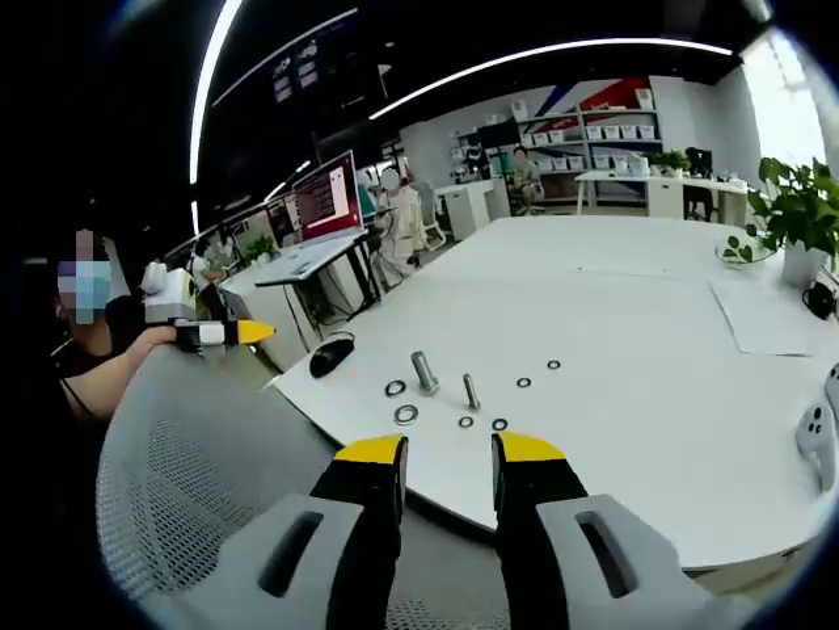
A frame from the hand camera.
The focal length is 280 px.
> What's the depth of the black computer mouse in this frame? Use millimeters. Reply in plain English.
Somewhere near 513 mm.
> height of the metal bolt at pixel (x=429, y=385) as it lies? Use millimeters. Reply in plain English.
Its top is 66 mm up.
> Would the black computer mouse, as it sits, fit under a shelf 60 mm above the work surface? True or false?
True
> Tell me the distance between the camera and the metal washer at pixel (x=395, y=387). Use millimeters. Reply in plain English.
It's roughly 421 mm from the lens.
